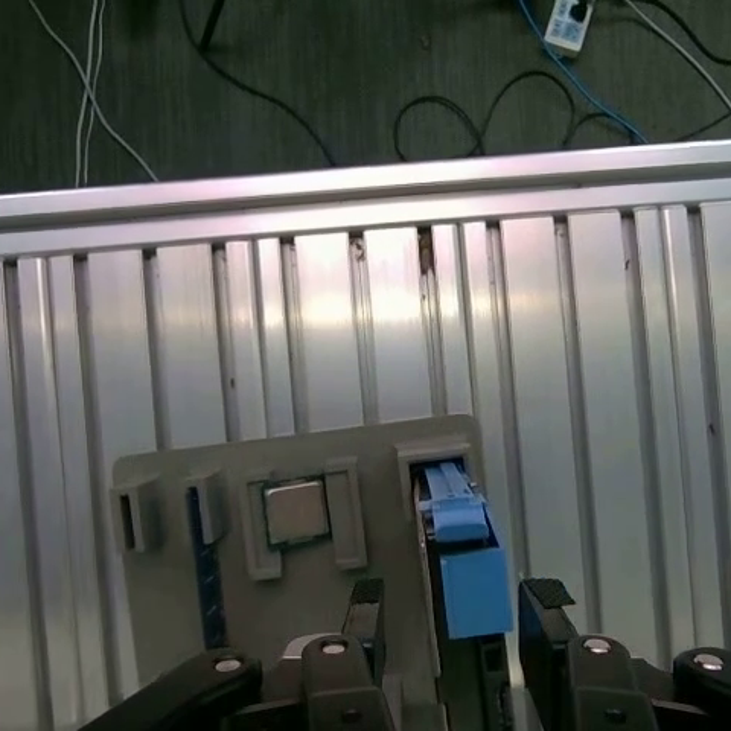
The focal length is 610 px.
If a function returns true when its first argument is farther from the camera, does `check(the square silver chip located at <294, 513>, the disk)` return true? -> yes
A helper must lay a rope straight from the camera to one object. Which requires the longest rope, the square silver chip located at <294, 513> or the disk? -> the square silver chip
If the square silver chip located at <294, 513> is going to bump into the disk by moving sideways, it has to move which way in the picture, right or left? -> right
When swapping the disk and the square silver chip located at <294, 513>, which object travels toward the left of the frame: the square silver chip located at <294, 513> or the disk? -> the disk
